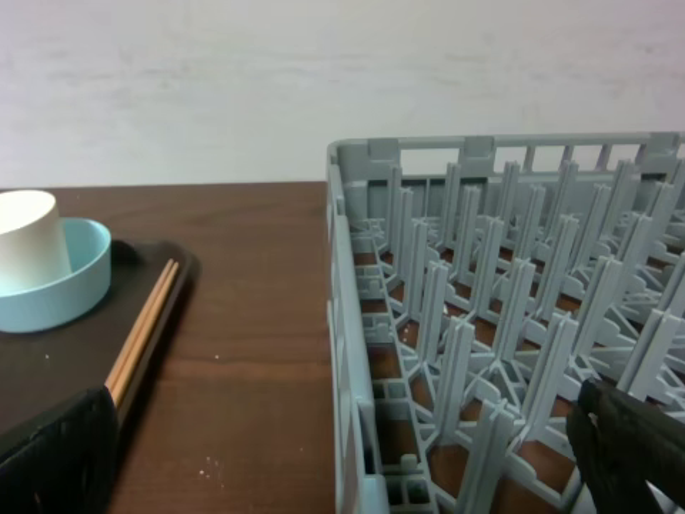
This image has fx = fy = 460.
1. Would turning the camera left reduce the error in centring the white cup? Format: JSON
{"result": "yes"}
2. Would packing the white cup away shrink the tally of items left of the gripper in the camera's view? Format: JSON
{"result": "yes"}
